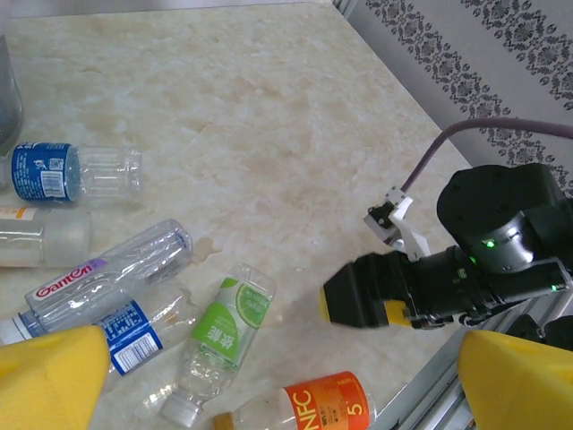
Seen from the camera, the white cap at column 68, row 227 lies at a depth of 33.7 cm.
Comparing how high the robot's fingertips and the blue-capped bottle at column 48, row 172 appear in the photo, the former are lower.
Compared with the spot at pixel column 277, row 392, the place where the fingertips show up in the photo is higher.
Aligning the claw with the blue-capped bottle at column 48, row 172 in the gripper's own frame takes 23.4 cm to the left and 4.0 cm down.
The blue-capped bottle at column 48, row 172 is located 35.3 cm from the end effector's fingertips.
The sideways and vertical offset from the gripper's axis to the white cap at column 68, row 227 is 20.7 cm to the left and 8.5 cm down.
